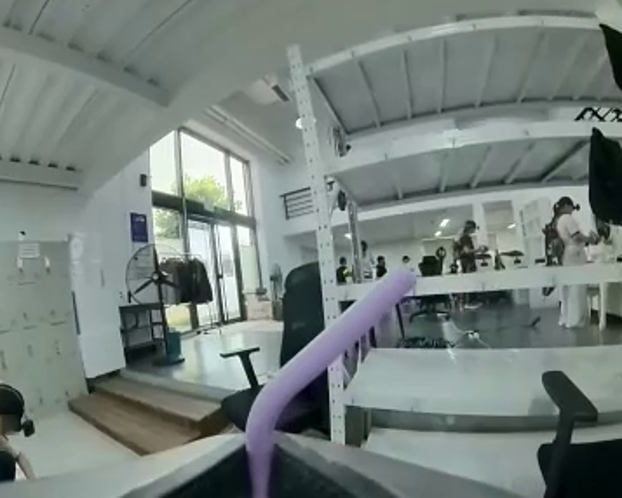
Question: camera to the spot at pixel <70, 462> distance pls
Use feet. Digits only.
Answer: 3.0

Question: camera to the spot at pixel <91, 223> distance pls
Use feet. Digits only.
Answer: 8.9

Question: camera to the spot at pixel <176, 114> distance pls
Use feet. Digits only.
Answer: 6.6

